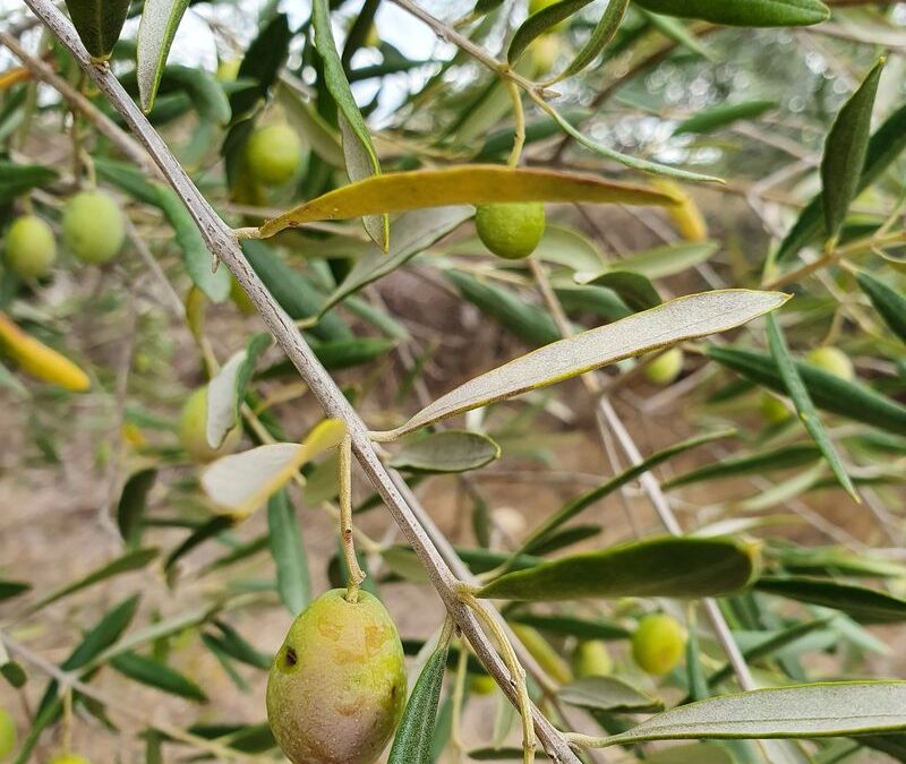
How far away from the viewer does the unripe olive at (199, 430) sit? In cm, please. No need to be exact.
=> roughly 28 cm
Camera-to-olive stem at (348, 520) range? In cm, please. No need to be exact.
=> roughly 18 cm
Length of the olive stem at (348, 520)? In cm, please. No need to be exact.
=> roughly 2 cm
